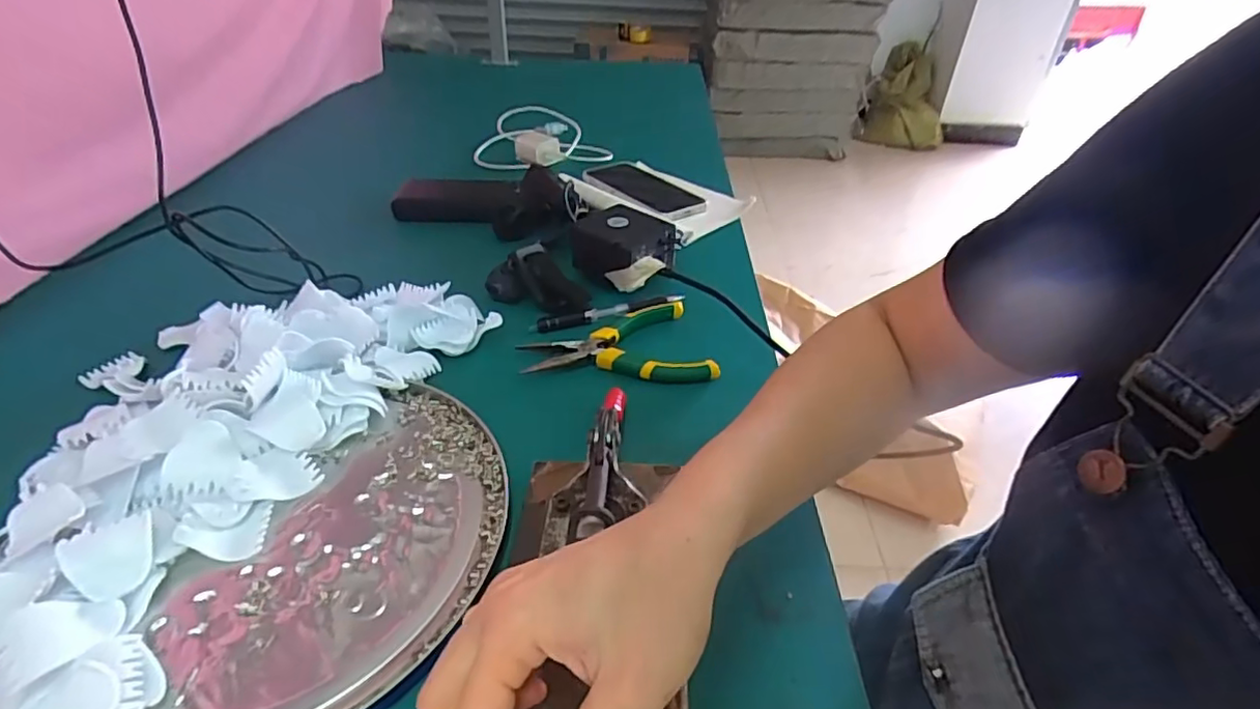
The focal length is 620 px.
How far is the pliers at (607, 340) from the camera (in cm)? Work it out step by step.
Edges: (521, 372), (721, 370)
Physical size across the line of sight ~ 16.7 cm
Size in the image = sqrt((721 - 521)**2 + (372 - 370)**2) = 200 px
Depth = focal length * physical size / size in the image = 620 * 16.7 / 200 = 51.8 cm
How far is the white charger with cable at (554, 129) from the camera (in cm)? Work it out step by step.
Edges: (473, 162), (611, 151)
Physical size across the line of sight ~ 20.0 cm
Size in the image = sqrt((611 - 473)**2 + (162 - 151)**2) = 138 px
Depth = focal length * physical size / size in the image = 620 * 20.0 / 138 = 89.9 cm
